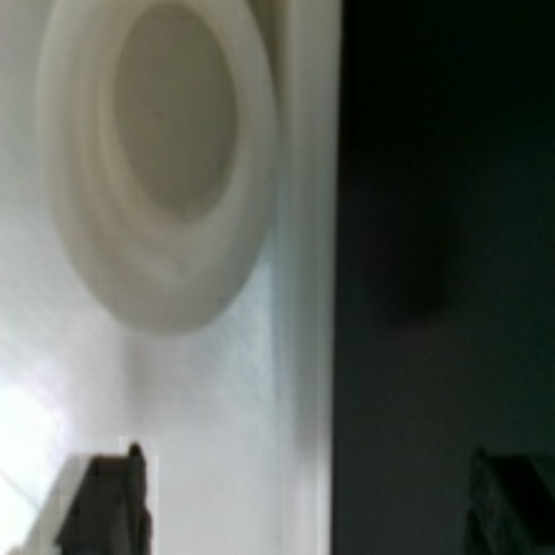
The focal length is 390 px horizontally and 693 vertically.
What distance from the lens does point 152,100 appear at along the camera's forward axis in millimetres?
80

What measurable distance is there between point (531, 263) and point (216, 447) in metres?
0.086

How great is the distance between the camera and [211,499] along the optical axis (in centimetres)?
10.2

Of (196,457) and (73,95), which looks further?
(196,457)

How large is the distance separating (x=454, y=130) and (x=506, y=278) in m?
0.029

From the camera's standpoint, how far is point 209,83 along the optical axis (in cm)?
8.1

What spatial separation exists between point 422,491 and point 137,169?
91 mm

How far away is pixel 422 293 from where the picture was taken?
87 millimetres

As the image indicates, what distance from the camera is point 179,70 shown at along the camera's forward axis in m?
0.080

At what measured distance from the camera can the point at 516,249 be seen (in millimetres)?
101

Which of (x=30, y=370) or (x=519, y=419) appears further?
(x=519, y=419)

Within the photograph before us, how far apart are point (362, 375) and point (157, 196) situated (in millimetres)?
52

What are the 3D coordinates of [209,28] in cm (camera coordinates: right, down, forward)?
(-1.4, -2.8, 7.9)

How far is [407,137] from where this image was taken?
0.283 feet

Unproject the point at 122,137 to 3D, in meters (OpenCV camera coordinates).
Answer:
(-0.033, -0.016, 0.081)

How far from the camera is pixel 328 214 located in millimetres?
80

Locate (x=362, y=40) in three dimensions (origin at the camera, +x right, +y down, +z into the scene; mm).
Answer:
(15, -25, 74)

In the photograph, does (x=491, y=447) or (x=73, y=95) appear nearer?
(x=73, y=95)

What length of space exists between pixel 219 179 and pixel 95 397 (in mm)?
41

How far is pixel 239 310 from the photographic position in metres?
0.092

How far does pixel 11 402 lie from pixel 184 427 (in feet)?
0.128
